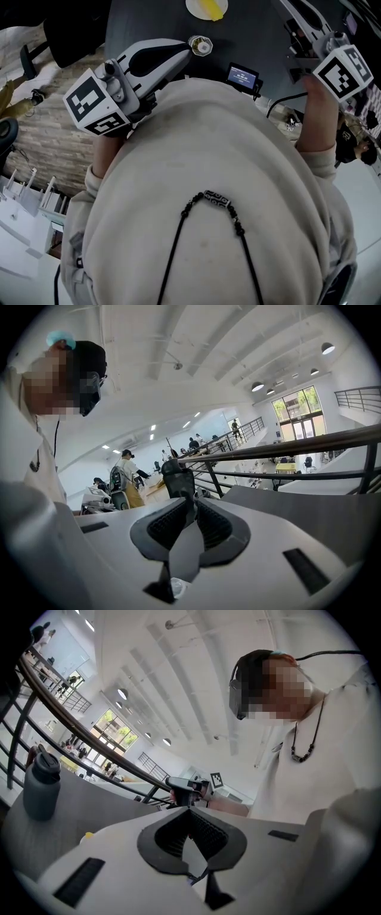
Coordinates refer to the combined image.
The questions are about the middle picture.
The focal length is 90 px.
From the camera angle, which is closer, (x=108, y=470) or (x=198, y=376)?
(x=198, y=376)

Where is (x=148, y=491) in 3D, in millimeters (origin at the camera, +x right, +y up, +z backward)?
(-807, -679, -1491)

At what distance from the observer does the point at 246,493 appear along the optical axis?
0.522m

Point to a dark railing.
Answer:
(286,454)

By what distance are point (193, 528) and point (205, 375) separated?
372.5 centimetres

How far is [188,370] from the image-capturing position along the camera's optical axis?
79.22 inches

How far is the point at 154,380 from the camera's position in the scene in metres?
1.830

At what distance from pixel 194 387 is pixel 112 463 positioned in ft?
20.216

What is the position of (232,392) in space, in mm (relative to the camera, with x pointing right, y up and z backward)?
(1746, 2665, -3231)

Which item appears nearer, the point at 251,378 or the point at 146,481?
the point at 146,481

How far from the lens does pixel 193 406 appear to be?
240.0 cm

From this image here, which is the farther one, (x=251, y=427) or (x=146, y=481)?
(x=251, y=427)

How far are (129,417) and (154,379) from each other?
3.909 ft

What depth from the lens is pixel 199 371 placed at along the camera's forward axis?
218.9 centimetres

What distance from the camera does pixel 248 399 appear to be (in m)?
3.863

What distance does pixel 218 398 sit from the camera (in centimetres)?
284.3

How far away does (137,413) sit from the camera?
172.6cm

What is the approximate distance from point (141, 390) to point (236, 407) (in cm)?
371.2
